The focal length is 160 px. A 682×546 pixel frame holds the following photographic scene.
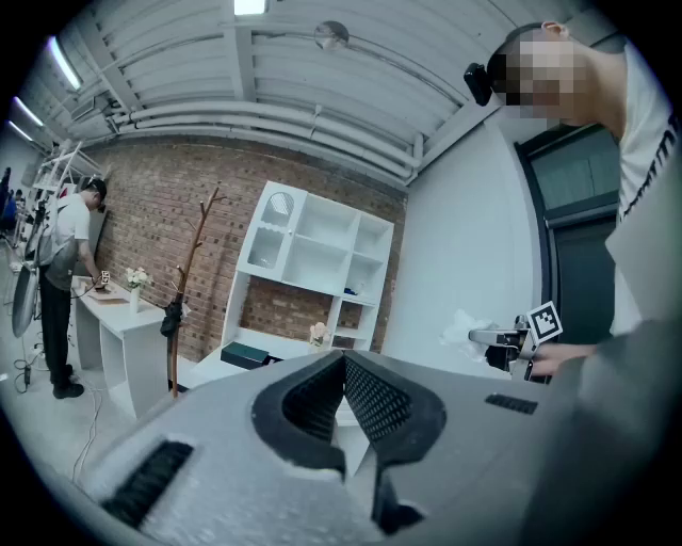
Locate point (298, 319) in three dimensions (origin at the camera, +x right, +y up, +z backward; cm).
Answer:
(-34.8, -39.1, -128.2)

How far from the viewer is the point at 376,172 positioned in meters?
1.559

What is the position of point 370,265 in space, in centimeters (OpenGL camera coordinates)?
(24.9, 6.2, -135.1)

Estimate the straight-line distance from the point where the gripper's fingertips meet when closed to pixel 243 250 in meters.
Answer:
1.033

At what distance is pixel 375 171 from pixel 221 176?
1499 millimetres

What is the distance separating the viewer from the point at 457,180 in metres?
1.036

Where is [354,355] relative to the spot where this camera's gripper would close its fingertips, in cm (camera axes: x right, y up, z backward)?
(0.1, -0.3, 0.9)

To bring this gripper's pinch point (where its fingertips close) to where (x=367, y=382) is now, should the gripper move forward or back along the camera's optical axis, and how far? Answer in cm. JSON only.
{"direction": "back", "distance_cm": 2.9}

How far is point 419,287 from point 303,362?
1324 millimetres

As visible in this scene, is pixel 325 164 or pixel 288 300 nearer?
pixel 288 300

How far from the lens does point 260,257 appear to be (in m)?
0.949

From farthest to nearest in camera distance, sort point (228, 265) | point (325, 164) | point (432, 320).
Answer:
1. point (325, 164)
2. point (228, 265)
3. point (432, 320)

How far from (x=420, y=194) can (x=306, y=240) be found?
1287mm

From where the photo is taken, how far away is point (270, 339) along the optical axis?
112.6 cm

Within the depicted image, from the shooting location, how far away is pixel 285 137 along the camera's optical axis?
3.944ft

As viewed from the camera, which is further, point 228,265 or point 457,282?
point 228,265

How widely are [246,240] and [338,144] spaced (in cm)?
111.5

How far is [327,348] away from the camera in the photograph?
40.70 inches

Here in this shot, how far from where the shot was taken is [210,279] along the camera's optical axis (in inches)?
43.80

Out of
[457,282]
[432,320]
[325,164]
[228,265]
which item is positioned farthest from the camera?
[325,164]

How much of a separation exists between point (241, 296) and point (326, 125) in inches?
58.60

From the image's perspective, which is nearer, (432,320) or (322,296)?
(432,320)

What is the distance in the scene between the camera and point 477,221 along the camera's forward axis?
83.8cm

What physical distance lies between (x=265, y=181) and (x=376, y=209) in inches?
43.50

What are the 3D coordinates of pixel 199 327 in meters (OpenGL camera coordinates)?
(-1.178, -0.466, -1.051)

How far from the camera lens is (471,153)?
35.61 inches

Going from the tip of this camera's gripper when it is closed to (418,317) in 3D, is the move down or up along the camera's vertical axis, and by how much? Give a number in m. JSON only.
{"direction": "down", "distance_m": 0.297}
